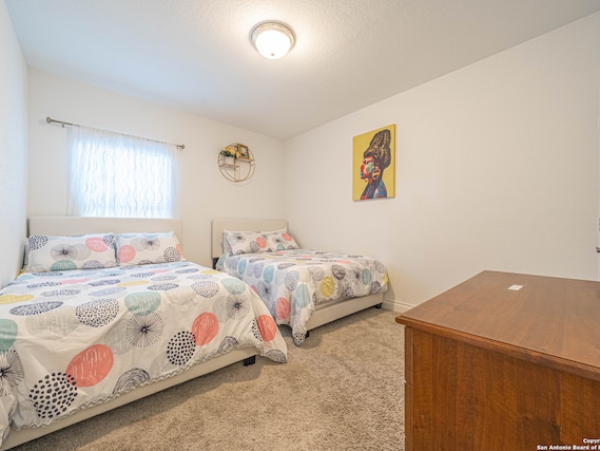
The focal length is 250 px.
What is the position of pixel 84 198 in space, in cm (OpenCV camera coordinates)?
(-225, -29, 250)

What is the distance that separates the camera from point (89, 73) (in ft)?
7.60

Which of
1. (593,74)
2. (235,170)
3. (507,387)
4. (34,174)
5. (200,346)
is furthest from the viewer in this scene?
(235,170)

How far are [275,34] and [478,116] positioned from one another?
187cm

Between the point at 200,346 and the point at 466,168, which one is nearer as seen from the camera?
the point at 200,346

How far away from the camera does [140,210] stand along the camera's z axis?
2821 millimetres

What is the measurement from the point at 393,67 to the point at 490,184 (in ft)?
4.44

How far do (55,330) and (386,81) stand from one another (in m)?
3.12

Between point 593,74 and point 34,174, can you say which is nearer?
point 593,74

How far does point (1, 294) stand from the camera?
1.33 metres

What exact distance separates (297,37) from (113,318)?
2243 millimetres

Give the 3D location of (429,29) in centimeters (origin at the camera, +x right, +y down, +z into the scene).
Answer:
(95, -145, 189)

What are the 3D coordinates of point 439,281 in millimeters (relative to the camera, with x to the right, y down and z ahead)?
(1357, 550, 2506)

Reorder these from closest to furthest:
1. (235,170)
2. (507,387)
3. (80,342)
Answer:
(507,387)
(80,342)
(235,170)

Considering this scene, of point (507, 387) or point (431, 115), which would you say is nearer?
point (507, 387)

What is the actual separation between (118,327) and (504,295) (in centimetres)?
170

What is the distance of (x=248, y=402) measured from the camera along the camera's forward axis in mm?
1361

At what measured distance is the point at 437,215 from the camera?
2519 mm

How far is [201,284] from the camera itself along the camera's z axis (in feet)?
5.13

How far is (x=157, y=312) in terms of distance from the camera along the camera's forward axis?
51.7 inches

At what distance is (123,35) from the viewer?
186 centimetres

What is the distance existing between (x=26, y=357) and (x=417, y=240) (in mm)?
2905

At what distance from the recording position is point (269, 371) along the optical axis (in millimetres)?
1662
